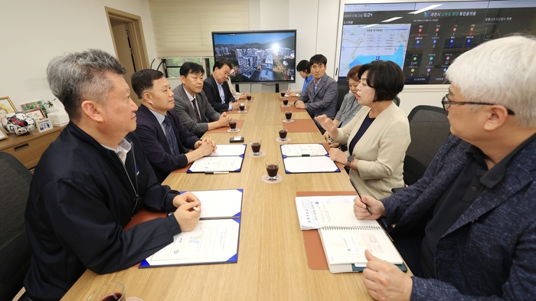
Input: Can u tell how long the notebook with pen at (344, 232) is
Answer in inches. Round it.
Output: 16 inches
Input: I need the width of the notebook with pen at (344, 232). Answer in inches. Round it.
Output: 9 inches
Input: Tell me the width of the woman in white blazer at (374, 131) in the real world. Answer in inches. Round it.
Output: 18 inches
